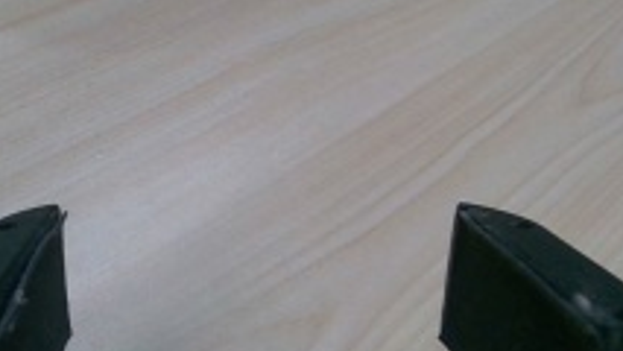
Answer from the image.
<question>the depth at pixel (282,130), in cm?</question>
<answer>It's about 19.2 cm away.</answer>
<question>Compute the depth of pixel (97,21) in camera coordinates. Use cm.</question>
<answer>Looks like 18.9 cm.</answer>
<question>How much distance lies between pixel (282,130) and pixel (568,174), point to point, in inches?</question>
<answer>approx 3.9 in</answer>
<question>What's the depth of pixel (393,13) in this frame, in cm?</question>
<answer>Maybe 24.0 cm.</answer>
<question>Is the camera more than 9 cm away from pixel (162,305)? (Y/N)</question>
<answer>Y</answer>
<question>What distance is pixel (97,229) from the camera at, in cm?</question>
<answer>About 15.3 cm from the camera.</answer>
